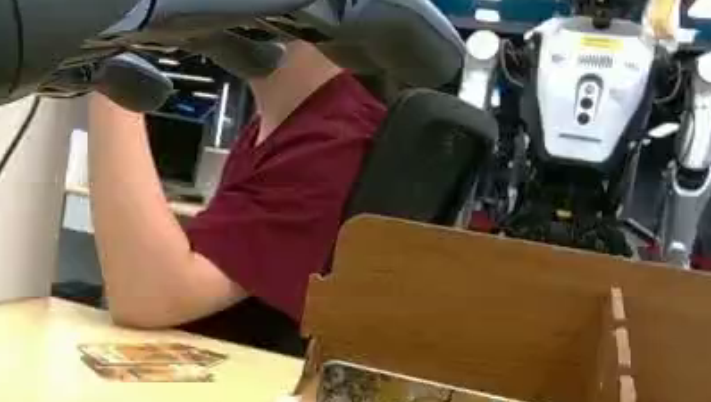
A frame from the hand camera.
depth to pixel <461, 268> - 28.0 centimeters
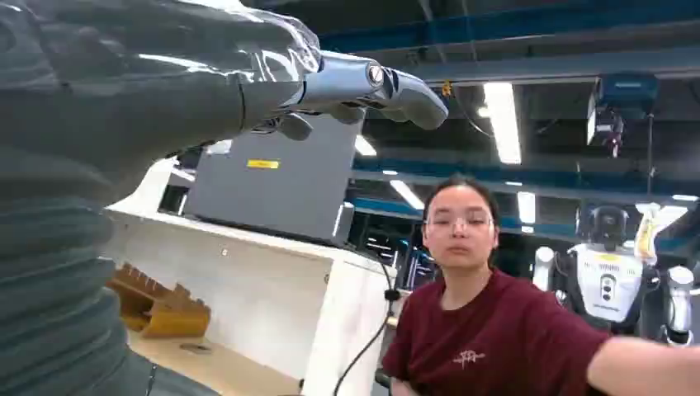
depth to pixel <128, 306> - 75.9 centimeters
